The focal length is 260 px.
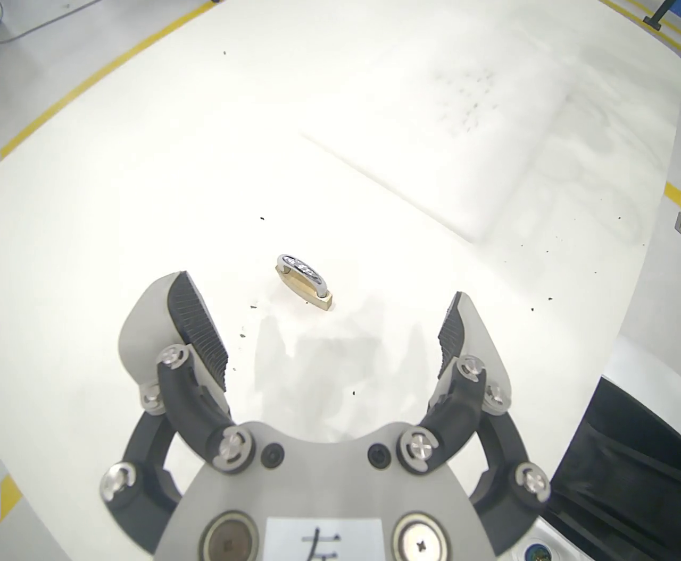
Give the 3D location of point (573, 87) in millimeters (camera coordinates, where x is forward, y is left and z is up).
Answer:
(281, -301, 241)

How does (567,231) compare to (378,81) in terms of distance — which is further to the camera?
(378,81)

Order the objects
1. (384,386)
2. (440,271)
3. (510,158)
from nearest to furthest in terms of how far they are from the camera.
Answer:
(384,386), (440,271), (510,158)

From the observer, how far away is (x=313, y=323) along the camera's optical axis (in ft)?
0.657

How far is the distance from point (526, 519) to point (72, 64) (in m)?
0.552

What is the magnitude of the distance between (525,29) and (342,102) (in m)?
0.305

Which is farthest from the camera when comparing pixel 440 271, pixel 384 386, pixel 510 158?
pixel 510 158

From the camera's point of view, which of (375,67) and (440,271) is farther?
(375,67)

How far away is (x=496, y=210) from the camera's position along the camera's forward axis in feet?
0.758

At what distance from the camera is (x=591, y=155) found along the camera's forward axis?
25.4cm

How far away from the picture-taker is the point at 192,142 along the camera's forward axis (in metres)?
0.246

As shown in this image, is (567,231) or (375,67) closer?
(567,231)

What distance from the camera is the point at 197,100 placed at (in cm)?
26.1

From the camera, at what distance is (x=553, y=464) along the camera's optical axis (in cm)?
17.5

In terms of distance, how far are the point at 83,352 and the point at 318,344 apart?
7.38 inches

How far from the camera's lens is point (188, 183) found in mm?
233

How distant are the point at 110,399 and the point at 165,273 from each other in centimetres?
10.4

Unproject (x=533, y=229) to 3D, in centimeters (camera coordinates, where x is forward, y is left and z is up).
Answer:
(22.7, -18.7, 4.8)

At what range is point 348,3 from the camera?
1.026 feet

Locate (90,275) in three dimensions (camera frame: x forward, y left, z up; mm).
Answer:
(207, 207, 5)

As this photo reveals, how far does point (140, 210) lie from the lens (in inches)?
8.84

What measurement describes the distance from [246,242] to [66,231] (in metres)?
0.171
